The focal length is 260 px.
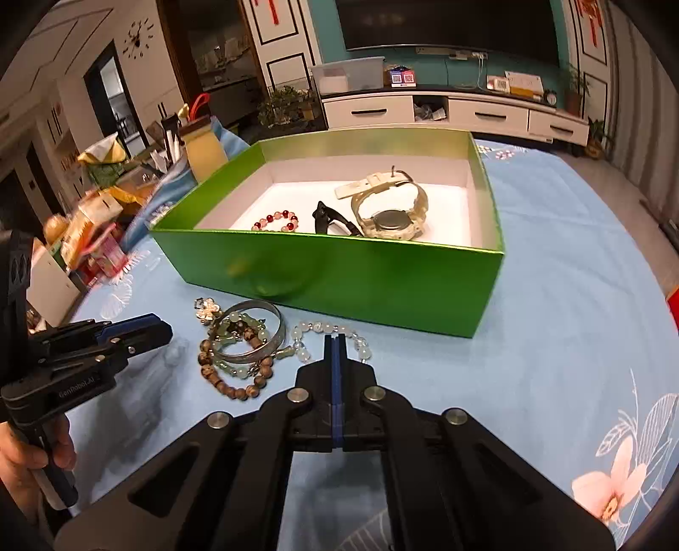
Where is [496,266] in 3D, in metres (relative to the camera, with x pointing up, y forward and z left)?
(0.004, 0.104, -0.074)

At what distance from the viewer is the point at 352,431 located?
0.217ft

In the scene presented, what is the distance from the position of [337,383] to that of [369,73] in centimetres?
183.2

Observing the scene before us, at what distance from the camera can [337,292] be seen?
6.37 inches

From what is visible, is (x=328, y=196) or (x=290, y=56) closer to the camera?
(x=328, y=196)

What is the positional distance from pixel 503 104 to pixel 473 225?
1.768 m

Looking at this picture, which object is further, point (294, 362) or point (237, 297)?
point (237, 297)

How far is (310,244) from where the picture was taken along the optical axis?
5.39 inches

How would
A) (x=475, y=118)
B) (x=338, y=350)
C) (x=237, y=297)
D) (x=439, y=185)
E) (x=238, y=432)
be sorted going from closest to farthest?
(x=238, y=432) → (x=338, y=350) → (x=237, y=297) → (x=439, y=185) → (x=475, y=118)

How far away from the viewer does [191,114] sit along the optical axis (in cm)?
33.5

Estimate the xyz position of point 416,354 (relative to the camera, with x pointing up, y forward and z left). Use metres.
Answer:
(-0.050, 0.154, -0.051)

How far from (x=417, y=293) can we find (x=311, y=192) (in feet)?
0.762

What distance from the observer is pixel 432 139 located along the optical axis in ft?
0.803

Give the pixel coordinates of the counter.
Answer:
[572, 297]

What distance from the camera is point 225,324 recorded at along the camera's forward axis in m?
0.186

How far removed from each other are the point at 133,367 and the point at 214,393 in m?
0.108

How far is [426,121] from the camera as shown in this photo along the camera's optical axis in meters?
1.474

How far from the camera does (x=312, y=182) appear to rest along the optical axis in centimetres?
34.3
